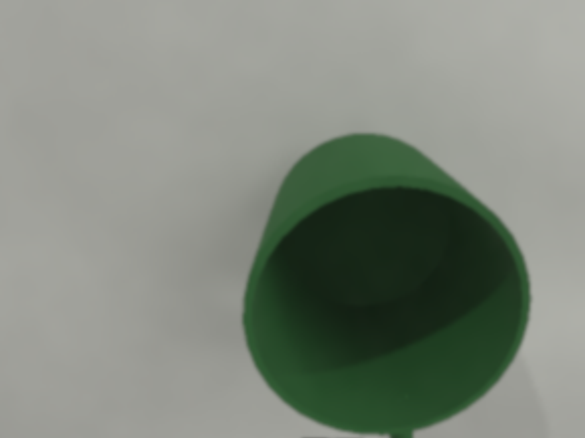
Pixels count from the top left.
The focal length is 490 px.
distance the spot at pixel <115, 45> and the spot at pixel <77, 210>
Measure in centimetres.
8.7 centimetres.
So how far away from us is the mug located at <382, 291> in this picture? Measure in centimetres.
24.7 centimetres.
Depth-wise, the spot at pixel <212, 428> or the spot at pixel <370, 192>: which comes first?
The spot at pixel <370, 192>.
